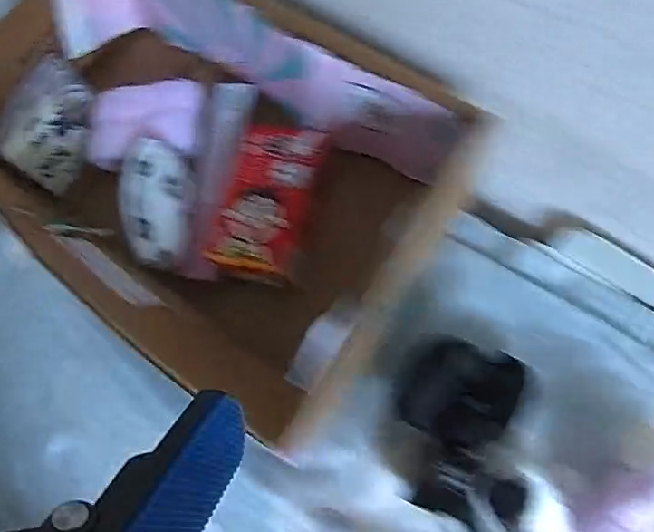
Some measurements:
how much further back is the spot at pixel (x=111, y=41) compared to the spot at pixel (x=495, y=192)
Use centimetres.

8.0 cm

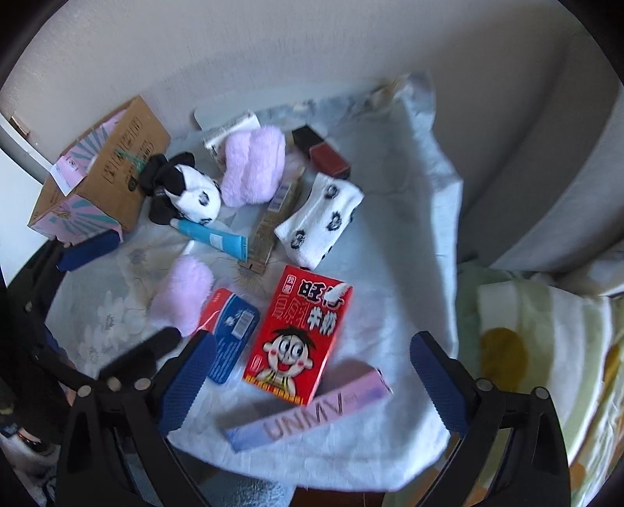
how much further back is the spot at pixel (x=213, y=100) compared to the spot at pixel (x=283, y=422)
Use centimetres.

7.8 cm

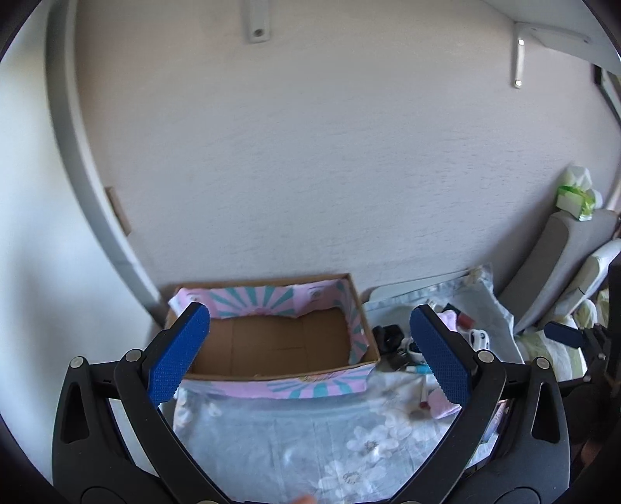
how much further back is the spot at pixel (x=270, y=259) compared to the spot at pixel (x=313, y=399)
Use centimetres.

8.0 cm

